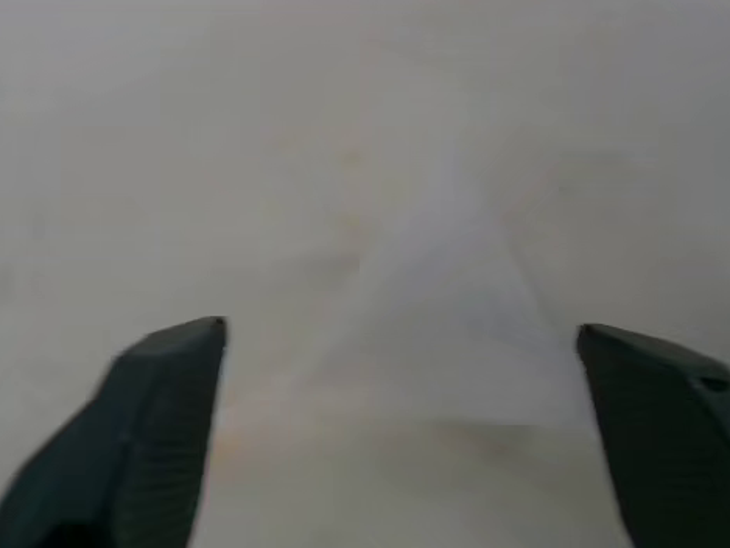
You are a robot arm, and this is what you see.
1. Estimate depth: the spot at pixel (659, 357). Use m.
about 0.080 metres
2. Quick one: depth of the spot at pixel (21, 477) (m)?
about 0.060 metres
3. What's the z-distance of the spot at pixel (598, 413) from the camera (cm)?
about 9.3 centimetres
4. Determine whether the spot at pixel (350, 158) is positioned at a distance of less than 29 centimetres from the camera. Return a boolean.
true
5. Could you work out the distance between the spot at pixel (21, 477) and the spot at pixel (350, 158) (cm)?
about 13.8 centimetres
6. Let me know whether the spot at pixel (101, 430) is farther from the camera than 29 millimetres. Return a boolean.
true
